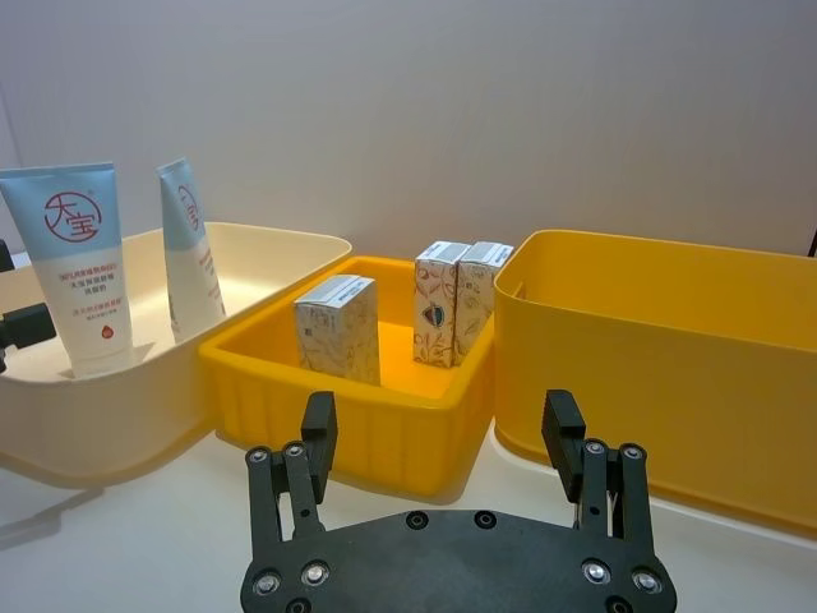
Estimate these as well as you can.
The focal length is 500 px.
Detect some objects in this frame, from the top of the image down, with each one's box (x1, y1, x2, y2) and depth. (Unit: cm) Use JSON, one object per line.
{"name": "blue and white tube", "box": [157, 158, 226, 342], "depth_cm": 42.7}
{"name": "blue and white tube", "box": [0, 163, 133, 377], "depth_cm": 37.6}
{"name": "cream plastic bin", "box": [0, 223, 351, 485], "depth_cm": 28.9}
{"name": "orange plastic bin", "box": [495, 230, 817, 535], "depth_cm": 26.7}
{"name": "small patterned box", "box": [414, 241, 470, 368], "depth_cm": 41.9}
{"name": "small patterned box", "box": [454, 241, 513, 364], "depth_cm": 41.2}
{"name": "orange plastic bin", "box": [199, 257, 494, 497], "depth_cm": 28.8}
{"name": "small patterned box", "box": [295, 275, 380, 384], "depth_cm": 32.2}

